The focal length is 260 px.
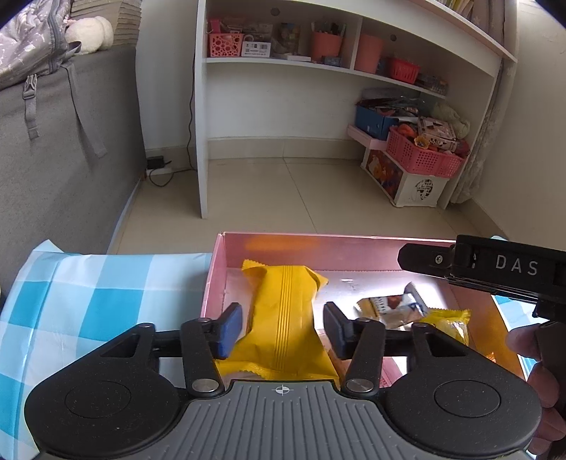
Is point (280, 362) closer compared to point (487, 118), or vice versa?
point (280, 362)

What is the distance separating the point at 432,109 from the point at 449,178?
293mm

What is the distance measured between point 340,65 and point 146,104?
70.9cm

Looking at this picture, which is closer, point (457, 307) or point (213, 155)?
point (457, 307)

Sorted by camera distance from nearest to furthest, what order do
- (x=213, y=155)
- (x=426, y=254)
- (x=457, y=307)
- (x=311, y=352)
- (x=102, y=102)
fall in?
1. (x=426, y=254)
2. (x=311, y=352)
3. (x=457, y=307)
4. (x=102, y=102)
5. (x=213, y=155)

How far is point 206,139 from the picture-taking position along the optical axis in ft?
3.01

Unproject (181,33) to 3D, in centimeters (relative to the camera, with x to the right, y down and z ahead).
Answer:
(-35.1, -72.5, 64.1)

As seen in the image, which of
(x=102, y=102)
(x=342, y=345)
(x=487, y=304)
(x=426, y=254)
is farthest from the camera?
(x=102, y=102)

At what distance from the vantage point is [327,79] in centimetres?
92.3

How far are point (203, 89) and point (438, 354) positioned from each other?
0.73 meters

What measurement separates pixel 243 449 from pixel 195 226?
0.76 m

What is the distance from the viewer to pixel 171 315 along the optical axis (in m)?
0.20

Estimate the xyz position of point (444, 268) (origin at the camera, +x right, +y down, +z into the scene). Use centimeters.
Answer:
(8.4, 1.2, 11.9)

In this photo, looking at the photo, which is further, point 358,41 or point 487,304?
point 358,41

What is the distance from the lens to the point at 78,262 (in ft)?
0.72

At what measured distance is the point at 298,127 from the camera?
1067 mm

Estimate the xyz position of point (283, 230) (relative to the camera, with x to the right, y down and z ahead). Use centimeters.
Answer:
(-0.1, -4.2, 79.2)

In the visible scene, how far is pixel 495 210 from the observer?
31.95 inches

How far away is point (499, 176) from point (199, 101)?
3.553 ft

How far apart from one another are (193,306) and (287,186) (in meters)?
0.81

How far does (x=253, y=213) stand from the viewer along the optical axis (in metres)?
0.83

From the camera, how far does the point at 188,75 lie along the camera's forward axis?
756 millimetres

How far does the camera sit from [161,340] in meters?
0.08
